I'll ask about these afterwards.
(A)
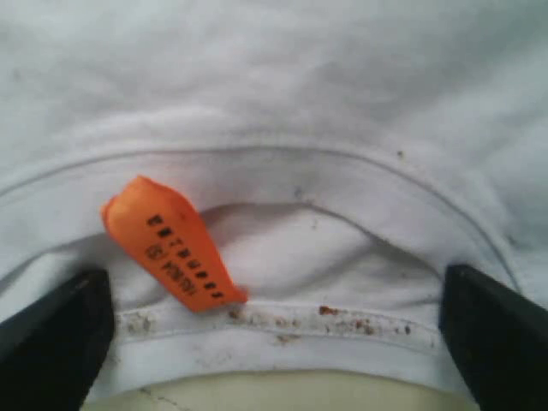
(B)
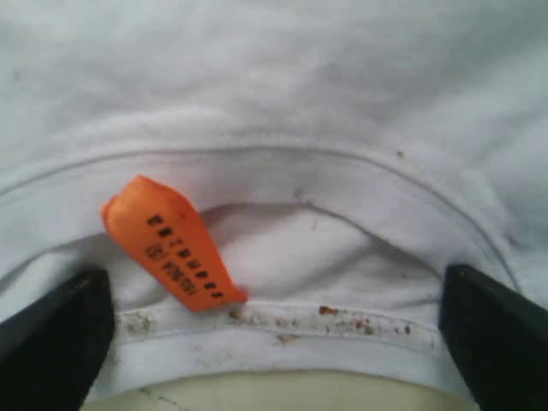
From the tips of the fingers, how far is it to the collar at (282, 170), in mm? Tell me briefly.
My estimate: 39 mm.

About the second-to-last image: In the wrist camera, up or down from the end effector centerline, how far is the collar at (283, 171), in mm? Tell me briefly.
Roughly 39 mm up.

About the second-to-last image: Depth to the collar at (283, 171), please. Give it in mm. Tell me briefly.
104 mm.

